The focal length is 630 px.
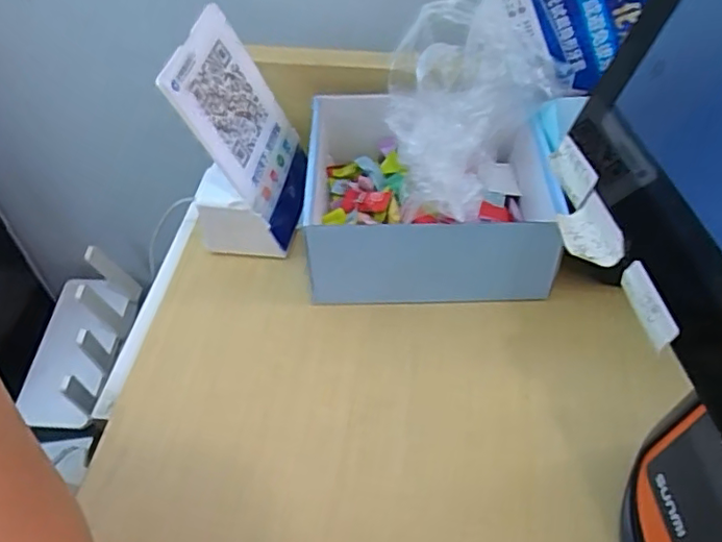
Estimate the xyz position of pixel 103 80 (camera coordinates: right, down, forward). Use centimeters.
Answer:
(-28.2, -20.9, 71.1)

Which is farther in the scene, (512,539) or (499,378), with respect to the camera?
(499,378)

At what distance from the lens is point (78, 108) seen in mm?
747

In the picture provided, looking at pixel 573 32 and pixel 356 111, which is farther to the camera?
pixel 356 111

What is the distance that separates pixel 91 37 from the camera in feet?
2.195

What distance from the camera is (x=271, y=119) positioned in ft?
1.703

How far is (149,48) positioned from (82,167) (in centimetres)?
21.4

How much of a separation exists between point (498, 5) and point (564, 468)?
32.3 centimetres

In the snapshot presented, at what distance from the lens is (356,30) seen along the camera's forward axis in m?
0.738

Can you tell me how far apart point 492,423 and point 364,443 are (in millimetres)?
86

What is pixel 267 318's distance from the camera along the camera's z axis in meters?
0.478

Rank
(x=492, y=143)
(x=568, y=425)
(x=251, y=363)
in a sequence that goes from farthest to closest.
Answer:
(x=492, y=143), (x=251, y=363), (x=568, y=425)

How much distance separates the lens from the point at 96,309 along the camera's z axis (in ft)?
2.790

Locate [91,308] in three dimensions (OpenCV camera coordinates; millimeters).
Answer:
(-348, 48, 837)

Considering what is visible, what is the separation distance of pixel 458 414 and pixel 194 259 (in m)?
0.245

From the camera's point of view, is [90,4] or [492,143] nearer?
[492,143]

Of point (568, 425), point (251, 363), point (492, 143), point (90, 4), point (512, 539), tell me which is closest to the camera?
point (512, 539)

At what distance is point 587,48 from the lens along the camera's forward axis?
47.6 cm

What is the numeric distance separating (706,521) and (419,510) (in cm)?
15.7

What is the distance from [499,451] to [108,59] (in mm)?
568

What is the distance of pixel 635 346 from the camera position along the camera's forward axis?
0.444 metres

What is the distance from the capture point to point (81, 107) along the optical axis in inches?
29.27

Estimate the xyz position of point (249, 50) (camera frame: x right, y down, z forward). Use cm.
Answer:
(-9.3, -18.4, 53.4)
